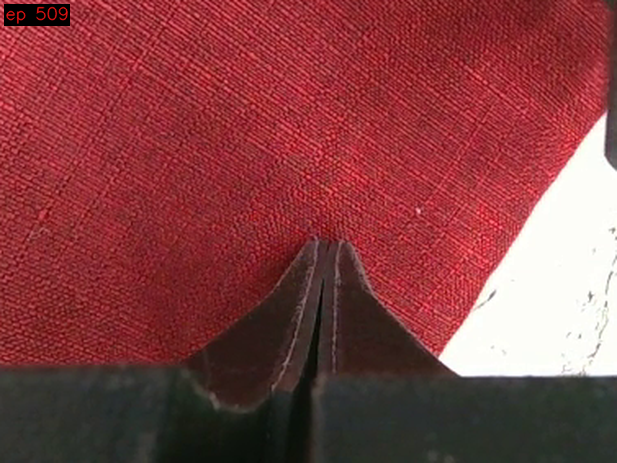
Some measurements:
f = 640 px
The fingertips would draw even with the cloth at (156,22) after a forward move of 1.9 cm.
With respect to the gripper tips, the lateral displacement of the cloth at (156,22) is 3.1 cm to the left.
